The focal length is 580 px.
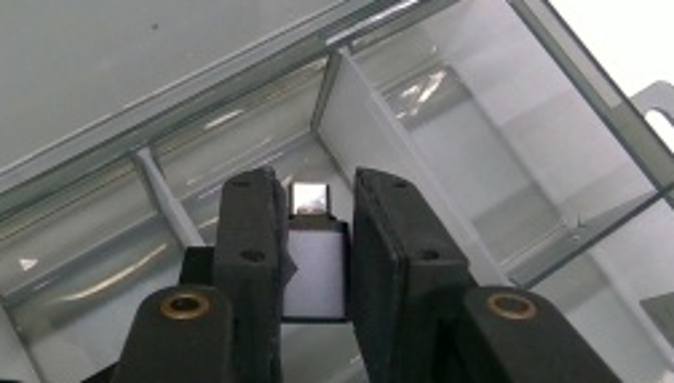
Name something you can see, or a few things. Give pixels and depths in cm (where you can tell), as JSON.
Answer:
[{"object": "small white adapter", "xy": [319, 261], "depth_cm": 10.2}, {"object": "box", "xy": [512, 100], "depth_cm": 18.0}, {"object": "clear lid", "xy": [41, 46]}]

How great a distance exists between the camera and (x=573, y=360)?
66 mm

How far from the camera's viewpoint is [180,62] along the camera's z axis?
0.168 metres

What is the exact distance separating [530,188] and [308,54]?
81mm

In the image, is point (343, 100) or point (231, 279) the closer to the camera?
point (231, 279)

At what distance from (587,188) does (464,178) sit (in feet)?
0.103

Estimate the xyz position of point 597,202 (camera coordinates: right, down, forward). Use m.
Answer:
(0.067, 0.003, 0.157)

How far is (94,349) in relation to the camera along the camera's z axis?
138 millimetres

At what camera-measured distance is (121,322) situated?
0.464ft

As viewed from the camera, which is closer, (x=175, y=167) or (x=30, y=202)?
(x=30, y=202)

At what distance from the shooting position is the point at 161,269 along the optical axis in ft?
0.483

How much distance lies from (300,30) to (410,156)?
0.070 metres

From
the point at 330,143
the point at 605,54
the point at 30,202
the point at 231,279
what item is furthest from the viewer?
the point at 605,54

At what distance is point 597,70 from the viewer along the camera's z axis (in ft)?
0.463

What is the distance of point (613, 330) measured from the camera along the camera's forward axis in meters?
0.161

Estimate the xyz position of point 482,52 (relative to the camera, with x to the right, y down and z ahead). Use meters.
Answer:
(0.043, -0.042, 0.184)

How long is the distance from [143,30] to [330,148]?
0.066 meters

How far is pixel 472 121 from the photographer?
177 millimetres
